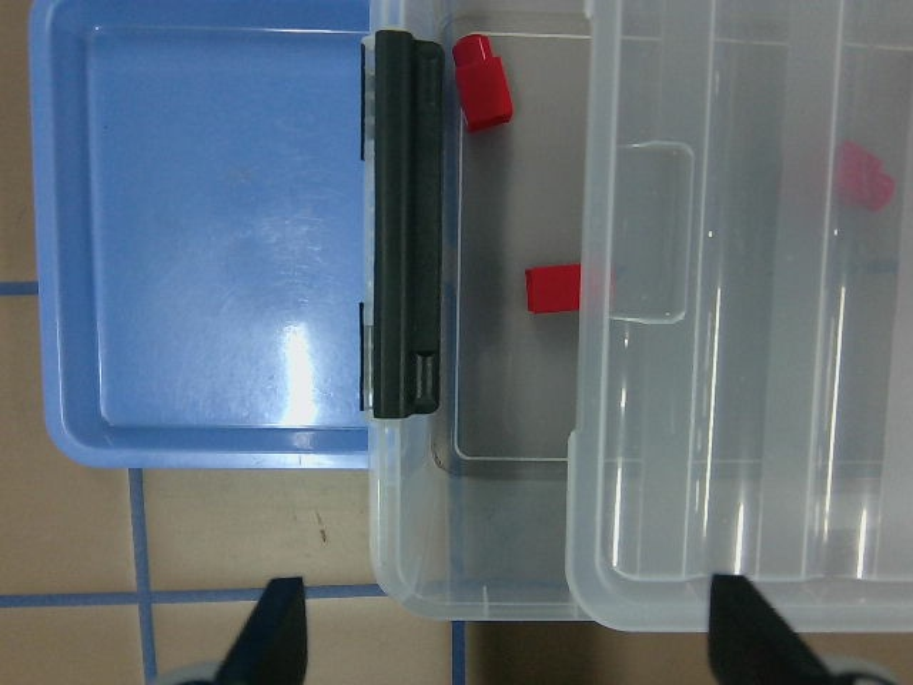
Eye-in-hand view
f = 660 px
Which is bigger, the red block or the black latch? -> The black latch wins.
At what distance from the camera does the box appear? Roughly is fine. -> The box sits about 336mm away.
Find the distance between the black latch and the camera. Roughly is fine. -> That's 309mm.
Looking at the picture, what's the actual width of the red block? Roughly is fine. -> Around 34mm across.
would the black latch be more than 70mm across -> No.
Please tell me the depth of the red block as seen from the camera. Roughly is fine. -> I'd estimate 436mm.
